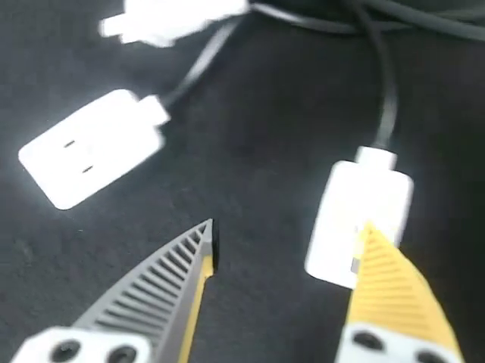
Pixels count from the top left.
the white rectangular two-slot outlet socket at (108, 136) span across (cm): 3
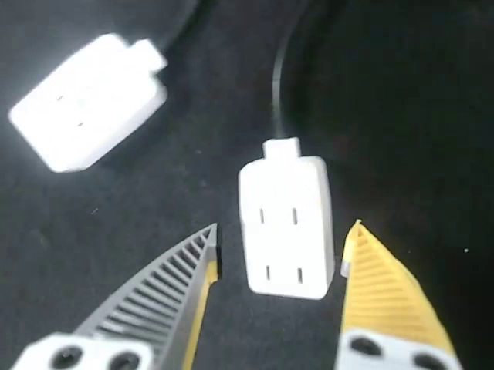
the plug at (283, 186) span across (cm): 3
